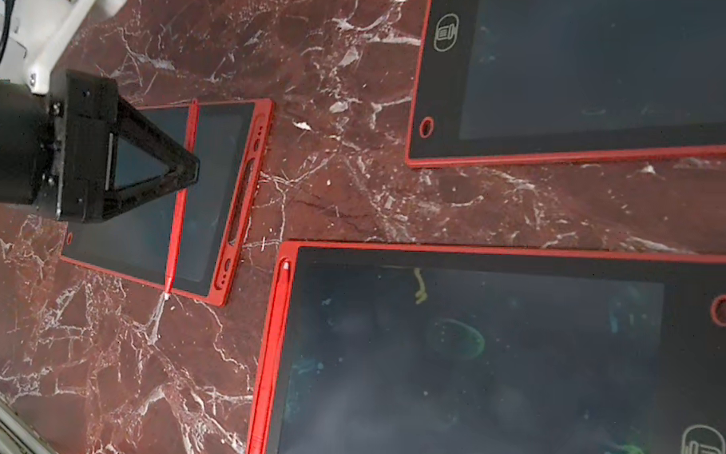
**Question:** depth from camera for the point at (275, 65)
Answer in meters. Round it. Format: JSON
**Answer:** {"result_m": 0.40}

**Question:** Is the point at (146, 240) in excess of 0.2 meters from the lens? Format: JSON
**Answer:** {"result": true}

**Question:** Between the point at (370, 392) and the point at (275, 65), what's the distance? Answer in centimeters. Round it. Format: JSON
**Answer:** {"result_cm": 23}

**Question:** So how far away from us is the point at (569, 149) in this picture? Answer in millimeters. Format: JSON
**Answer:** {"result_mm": 294}

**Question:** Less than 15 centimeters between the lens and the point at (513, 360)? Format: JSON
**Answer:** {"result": false}

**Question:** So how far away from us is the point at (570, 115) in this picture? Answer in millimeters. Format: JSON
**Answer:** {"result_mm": 298}

